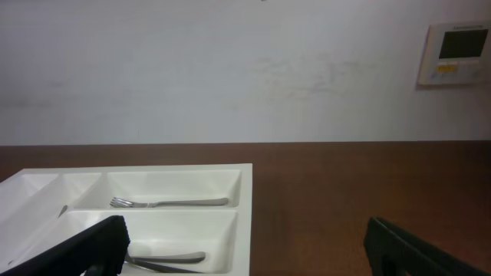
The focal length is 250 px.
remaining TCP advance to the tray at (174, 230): 0.189 metres
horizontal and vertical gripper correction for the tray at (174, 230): Left 0.097 metres / down 0.191 metres
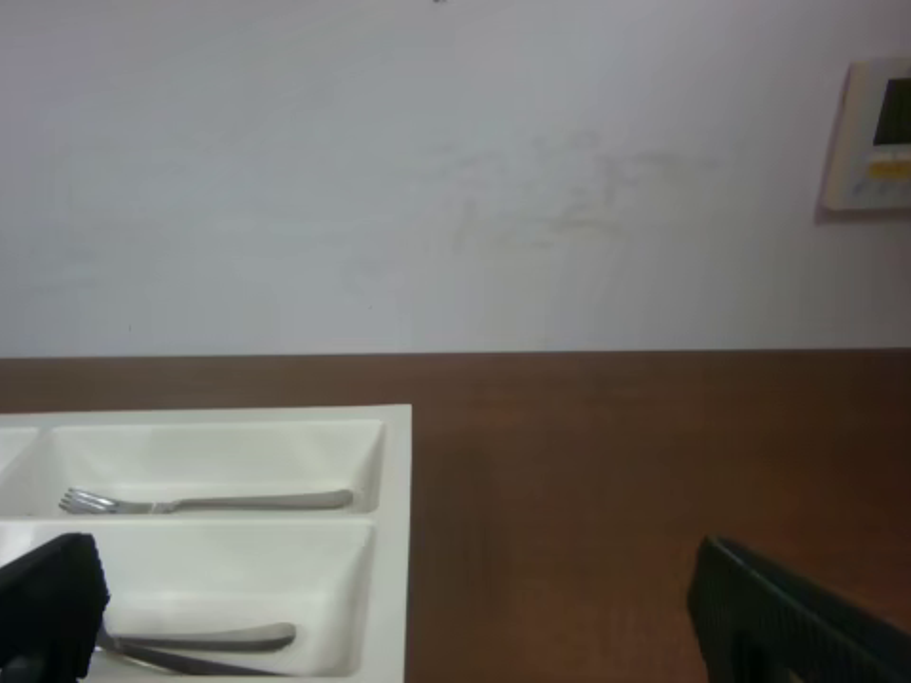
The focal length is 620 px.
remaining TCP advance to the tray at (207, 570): 0.189 metres
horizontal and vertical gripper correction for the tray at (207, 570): Left 0.104 metres / down 0.192 metres
